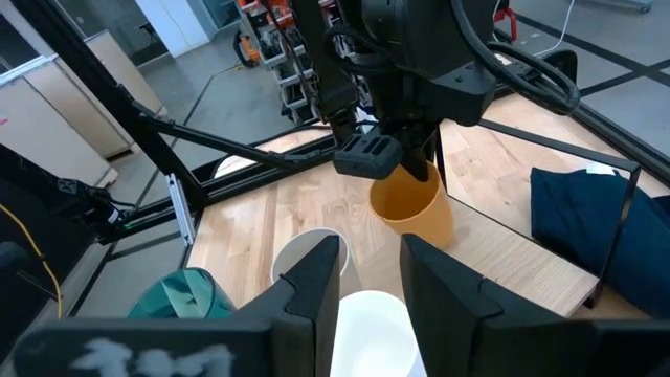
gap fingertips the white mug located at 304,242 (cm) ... 24.9
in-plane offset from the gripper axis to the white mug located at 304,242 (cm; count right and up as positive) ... (-4.4, -11.8)
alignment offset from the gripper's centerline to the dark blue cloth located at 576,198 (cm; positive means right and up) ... (+25.5, -8.4)
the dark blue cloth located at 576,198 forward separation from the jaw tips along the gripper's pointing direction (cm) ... 25.1
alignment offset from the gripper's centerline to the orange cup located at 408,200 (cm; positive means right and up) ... (+7.1, -9.1)
